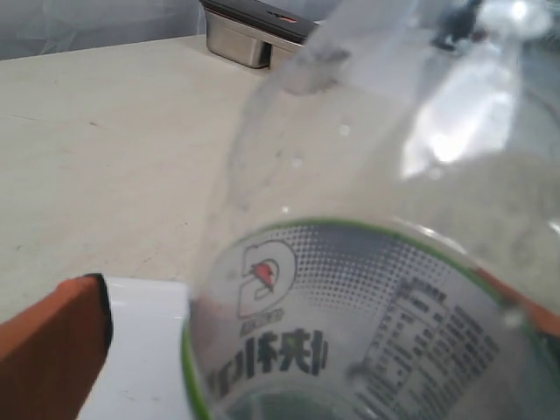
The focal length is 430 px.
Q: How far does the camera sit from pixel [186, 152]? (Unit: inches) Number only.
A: 17
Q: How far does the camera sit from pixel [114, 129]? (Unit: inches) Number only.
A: 17
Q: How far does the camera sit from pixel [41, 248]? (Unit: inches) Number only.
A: 11
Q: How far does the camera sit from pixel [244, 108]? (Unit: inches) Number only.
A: 21
